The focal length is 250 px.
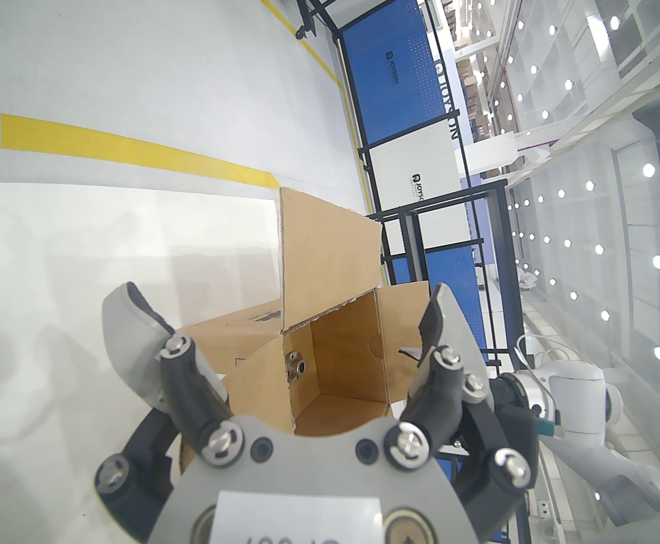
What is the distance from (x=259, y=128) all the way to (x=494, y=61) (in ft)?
16.750

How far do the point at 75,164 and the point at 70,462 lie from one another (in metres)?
0.903

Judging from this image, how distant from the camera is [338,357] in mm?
515

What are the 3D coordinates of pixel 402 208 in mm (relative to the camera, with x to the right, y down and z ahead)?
(348, -268, 977)

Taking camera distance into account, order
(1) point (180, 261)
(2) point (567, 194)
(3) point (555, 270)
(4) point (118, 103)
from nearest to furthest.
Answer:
(1) point (180, 261) → (4) point (118, 103) → (2) point (567, 194) → (3) point (555, 270)

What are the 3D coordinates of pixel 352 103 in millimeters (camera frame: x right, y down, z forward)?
(472, -2175, 3032)

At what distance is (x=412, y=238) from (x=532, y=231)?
5.237 m

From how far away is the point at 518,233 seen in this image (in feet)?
15.534

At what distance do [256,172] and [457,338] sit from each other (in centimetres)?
148.4

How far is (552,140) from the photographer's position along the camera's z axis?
3.296 metres

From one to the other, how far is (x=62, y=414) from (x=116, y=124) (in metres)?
1.032

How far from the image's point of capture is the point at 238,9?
4.815 ft

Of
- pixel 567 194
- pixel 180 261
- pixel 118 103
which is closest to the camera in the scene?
pixel 180 261

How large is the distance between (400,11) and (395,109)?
3.699ft

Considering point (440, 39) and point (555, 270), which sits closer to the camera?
point (440, 39)

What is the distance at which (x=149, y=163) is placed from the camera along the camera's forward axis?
90.4 cm

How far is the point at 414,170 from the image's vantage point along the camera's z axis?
9.103 ft

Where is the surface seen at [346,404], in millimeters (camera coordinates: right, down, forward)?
(63, 257, 490)

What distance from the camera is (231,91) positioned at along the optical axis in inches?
51.77

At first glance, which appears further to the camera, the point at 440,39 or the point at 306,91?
the point at 440,39

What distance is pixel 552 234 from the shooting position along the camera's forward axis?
421.7 centimetres

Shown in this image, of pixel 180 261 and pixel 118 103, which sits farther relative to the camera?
pixel 118 103

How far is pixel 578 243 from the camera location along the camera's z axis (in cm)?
366.6
